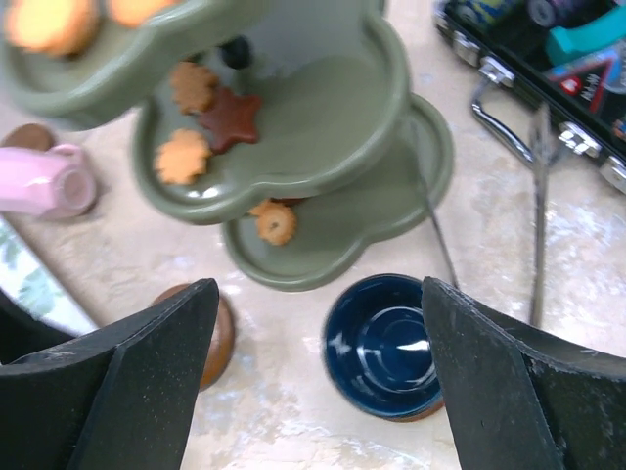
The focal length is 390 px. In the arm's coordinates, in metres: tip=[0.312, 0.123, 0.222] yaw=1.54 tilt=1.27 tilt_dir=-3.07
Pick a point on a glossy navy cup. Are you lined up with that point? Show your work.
Glossy navy cup: at (375, 340)
Spot straight below the gripper: (391, 344)
Offset right in the picture ~ -0.013 m
Offset up in the picture ~ 0.003 m
Picture right, in the arm's axes = (cos(yaw), sin(yaw)) = (cos(1.54), sin(1.54)) = (0.031, 1.000)
Picture up, in the arm's axes = (-sin(yaw), cos(yaw)) = (-1.000, 0.031)
Move = offset right * picture right + offset up * picture up = -0.013 * (0.031, 1.000) + 0.003 * (-1.000, 0.031) = (-0.003, -0.013) m
Target = tip + move = (0.312, 0.123) + (-0.003, -0.013) = (0.309, 0.110) m
Distance to move = sqrt((-0.003)**2 + (-0.013)**2) = 0.013 m
Lined up (within 0.02 m)? 0.013 < 0.02, so yes
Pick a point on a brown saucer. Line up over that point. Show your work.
Brown saucer: at (222, 340)
Spot straight below the gripper: (391, 344)
Offset right in the picture ~ -0.162 m
Offset up in the picture ~ 0.009 m
Picture right, in the arm's axes = (cos(yaw), sin(yaw)) = (cos(1.54), sin(1.54)) = (0.031, 1.000)
Picture up, in the arm's axes = (-sin(yaw), cos(yaw)) = (-1.000, 0.031)
Move = offset right * picture right + offset up * picture up = -0.162 * (0.031, 1.000) + 0.009 * (-1.000, 0.031) = (-0.014, -0.162) m
Target = tip + move = (0.312, 0.123) + (-0.014, -0.162) = (0.298, -0.039) m
Distance to move = sqrt((-0.014)**2 + (-0.162)**2) = 0.163 m
Lined up already (within 0.02 m)? 0.163 >= 0.02, so no
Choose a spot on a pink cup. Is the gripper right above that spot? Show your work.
Pink cup: at (46, 185)
Spot straight below the gripper: (391, 344)
Offset right in the picture ~ -0.365 m
Offset up in the picture ~ 0.176 m
Picture right, in the arm's axes = (cos(yaw), sin(yaw)) = (cos(1.54), sin(1.54)) = (0.031, 1.000)
Picture up, in the arm's axes = (-sin(yaw), cos(yaw)) = (-1.000, 0.031)
Move = offset right * picture right + offset up * picture up = -0.365 * (0.031, 1.000) + 0.176 * (-1.000, 0.031) = (-0.187, -0.360) m
Target = tip + move = (0.312, 0.123) + (-0.187, -0.360) = (0.125, -0.237) m
Distance to move = sqrt((-0.187)**2 + (-0.360)**2) = 0.406 m
Lined up (within 0.02 m)? 0.406 >= 0.02, so no
